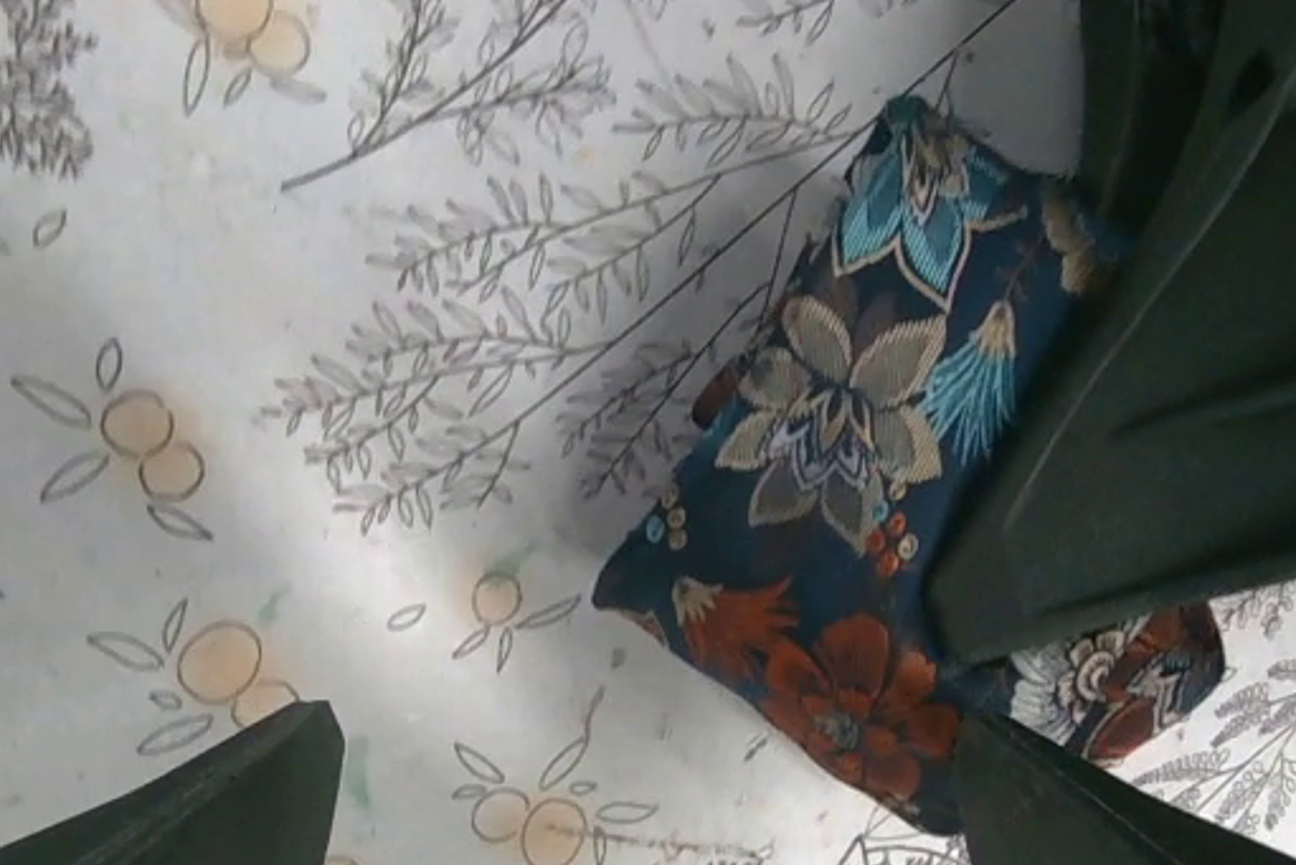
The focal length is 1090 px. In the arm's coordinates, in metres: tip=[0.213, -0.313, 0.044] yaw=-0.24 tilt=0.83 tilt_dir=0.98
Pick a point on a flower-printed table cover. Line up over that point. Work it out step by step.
Flower-printed table cover: at (173, 308)
Spot straight below the gripper: (577, 682)
Error right in the picture ≈ -0.060 m
Error up in the picture ≈ 0.059 m
Picture right, in the arm's axes = (cos(yaw), sin(yaw)) = (cos(-0.24), sin(-0.24)) = (0.971, -0.238)
Picture up, in the arm's axes = (-sin(yaw), cos(yaw)) = (0.238, 0.971)
Move = error right × picture right + error up × picture up = -0.060 × (0.971, -0.238) + 0.059 × (0.238, 0.971) = (-0.044, 0.072) m
New position = tip + move = (0.213, -0.313) + (-0.044, 0.072) = (0.169, -0.241) m
Distance to move = √((-0.044)² + 0.072²) = 0.084 m
Lined up before moving (within 0.02 m)? 0.084 ≥ 0.02, so no
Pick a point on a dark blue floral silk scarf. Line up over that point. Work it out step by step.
Dark blue floral silk scarf: at (762, 574)
Spot straight below the gripper: (577, 682)
Error right in the picture ≈ 0.017 m
Error up in the picture ≈ 0.021 m
Picture right, in the arm's axes = (cos(yaw), sin(yaw)) = (cos(-0.24), sin(-0.24)) = (0.971, -0.238)
Picture up, in the arm's axes = (-sin(yaw), cos(yaw)) = (0.238, 0.971)
Move = error right × picture right + error up × picture up = 0.017 × (0.971, -0.238) + 0.021 × (0.238, 0.971) = (0.022, 0.016) m
New position = tip + move = (0.213, -0.313) + (0.022, 0.016) = (0.235, -0.297) m
Distance to move = √(0.022² + 0.016²) = 0.027 m
Lined up before moving (within 0.02 m)? 0.027 ≥ 0.02, so no
